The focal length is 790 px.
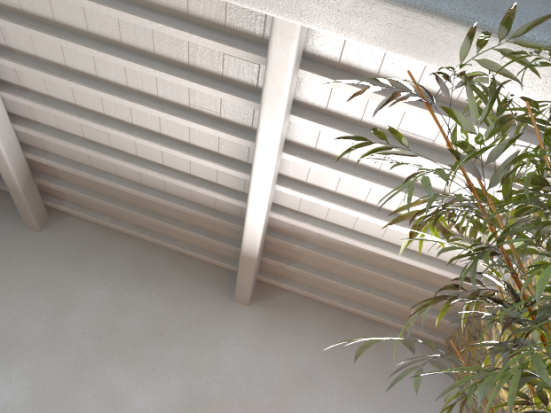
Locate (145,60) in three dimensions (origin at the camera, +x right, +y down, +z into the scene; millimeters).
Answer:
(-747, -834, 4515)

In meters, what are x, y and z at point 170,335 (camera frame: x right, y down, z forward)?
(-0.90, 1.11, 6.72)

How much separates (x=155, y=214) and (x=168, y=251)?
0.71 meters

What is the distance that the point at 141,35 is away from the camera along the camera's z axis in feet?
14.4

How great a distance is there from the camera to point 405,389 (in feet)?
22.0

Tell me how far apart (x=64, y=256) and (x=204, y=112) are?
8.98 feet

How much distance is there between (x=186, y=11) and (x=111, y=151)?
1886 millimetres

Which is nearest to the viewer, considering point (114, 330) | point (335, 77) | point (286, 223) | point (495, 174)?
point (495, 174)

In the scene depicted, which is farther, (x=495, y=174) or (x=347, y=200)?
(x=347, y=200)

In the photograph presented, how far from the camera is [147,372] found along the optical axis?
6.56 meters

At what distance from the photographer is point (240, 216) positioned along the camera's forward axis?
5993 mm

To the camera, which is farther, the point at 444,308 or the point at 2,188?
the point at 2,188

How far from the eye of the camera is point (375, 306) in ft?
21.8

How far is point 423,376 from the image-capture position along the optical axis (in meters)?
6.77

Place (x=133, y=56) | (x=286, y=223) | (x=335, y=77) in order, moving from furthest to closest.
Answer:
(x=286, y=223) > (x=133, y=56) > (x=335, y=77)

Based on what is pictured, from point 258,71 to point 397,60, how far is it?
81 cm

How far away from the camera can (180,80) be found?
14.8 feet

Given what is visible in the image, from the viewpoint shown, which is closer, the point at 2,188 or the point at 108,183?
the point at 108,183

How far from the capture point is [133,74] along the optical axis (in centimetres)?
475

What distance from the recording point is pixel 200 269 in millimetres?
7011

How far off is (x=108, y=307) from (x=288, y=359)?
1.63 metres

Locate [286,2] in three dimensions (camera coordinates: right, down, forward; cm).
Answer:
(4, -74, 290)

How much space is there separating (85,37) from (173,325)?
3.00 metres
